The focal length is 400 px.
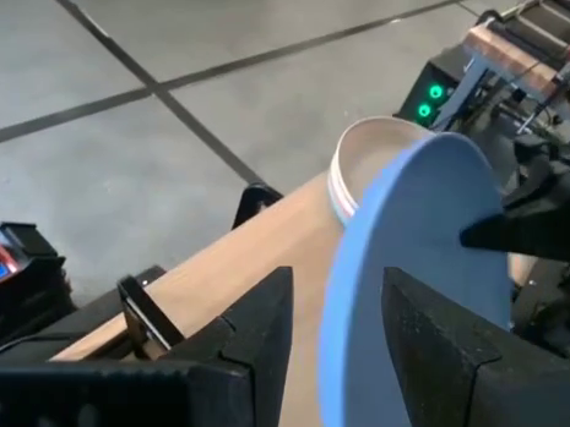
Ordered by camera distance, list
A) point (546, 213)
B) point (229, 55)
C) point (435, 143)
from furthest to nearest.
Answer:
point (229, 55)
point (546, 213)
point (435, 143)

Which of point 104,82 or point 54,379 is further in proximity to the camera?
point 104,82

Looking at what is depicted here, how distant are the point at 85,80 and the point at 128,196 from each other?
77.5 centimetres

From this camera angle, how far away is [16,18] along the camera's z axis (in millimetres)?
2137

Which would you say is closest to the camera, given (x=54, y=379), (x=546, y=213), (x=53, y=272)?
(x=54, y=379)

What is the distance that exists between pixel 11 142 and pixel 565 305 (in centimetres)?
189.5

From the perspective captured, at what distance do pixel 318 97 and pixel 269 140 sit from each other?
21.75 inches

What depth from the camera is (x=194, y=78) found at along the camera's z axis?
219.9 centimetres

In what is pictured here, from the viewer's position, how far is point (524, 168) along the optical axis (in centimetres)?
31.1

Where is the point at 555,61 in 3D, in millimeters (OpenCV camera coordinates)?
(968, -544, 1356)

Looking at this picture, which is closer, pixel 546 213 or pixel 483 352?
pixel 483 352

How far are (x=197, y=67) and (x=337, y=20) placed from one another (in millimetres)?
1444

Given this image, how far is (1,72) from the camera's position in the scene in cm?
186.8

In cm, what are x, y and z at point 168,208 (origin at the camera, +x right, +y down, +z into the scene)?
(-46.2, -1.9, 161.4)

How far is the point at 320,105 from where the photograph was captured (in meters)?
2.326

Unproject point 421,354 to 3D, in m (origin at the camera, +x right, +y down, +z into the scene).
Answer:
(0.027, 0.028, 0.078)

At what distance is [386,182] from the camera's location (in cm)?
15.9

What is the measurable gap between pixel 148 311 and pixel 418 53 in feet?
11.066

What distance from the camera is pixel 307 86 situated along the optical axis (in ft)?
7.968

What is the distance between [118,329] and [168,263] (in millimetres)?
1060

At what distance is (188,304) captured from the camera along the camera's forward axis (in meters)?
0.325

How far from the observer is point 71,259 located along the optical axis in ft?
4.546

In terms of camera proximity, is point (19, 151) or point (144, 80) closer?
point (19, 151)
